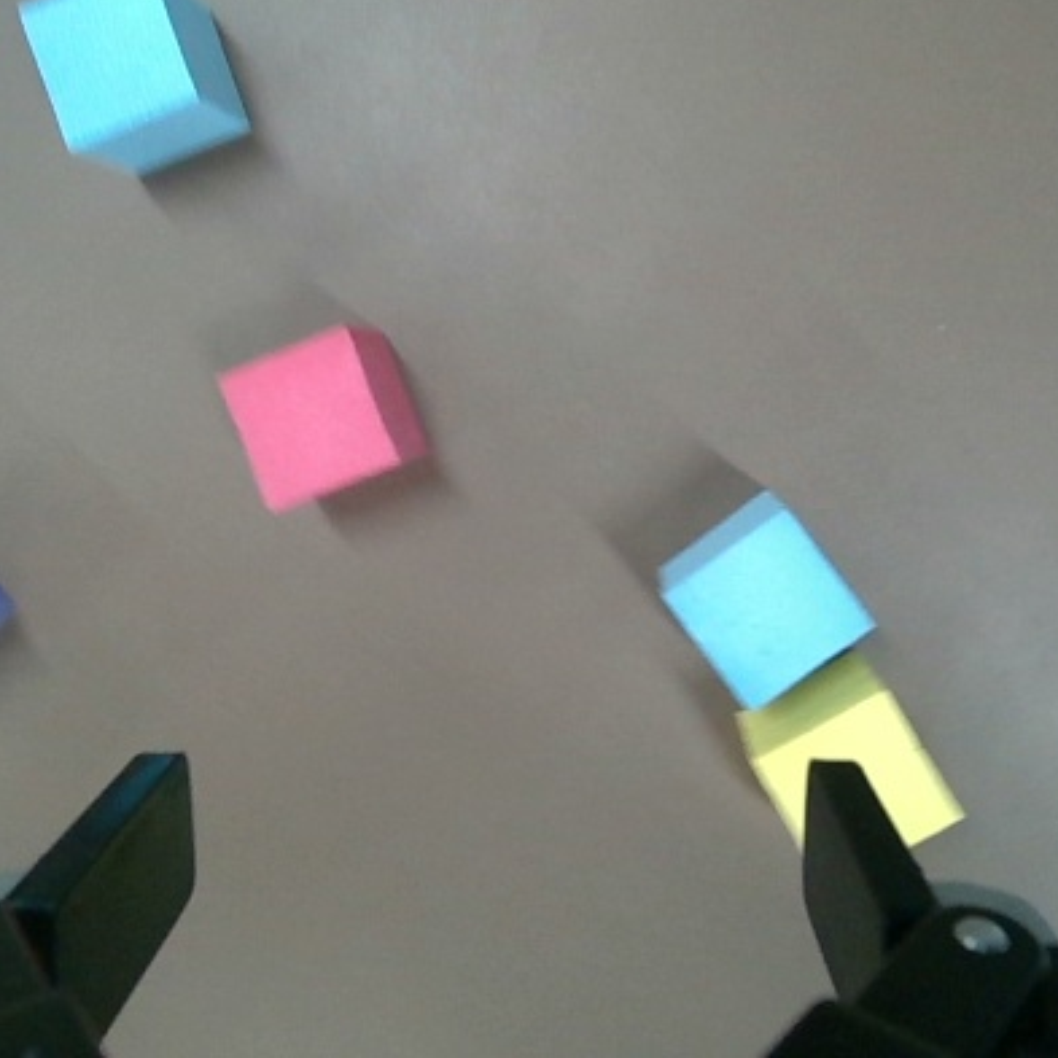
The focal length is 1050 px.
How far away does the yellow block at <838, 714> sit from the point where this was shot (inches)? ~16.3in
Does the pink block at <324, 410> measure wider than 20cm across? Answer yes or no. No
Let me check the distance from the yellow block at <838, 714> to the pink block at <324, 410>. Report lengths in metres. ~0.239m
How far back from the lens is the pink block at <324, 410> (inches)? ~16.6in
